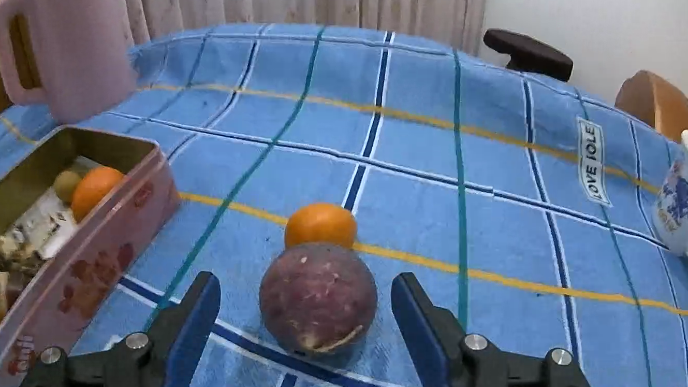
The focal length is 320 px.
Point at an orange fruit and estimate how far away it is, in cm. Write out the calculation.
Location: (321, 221)
Edge pixels: (287, 225), (356, 225)
Span in pixels = 356 − 287 = 69 px
True span ≈ 3.7 cm
Depth = focal length × true span / span in pixels = 320 × 3.7 / 69 = 17.2 cm
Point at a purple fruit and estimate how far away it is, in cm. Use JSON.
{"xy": [319, 296], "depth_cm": 11.3}
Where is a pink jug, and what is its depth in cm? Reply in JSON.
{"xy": [71, 13], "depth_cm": 26.2}
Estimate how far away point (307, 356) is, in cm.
13.4
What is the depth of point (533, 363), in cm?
6.1
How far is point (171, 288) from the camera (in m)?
0.162
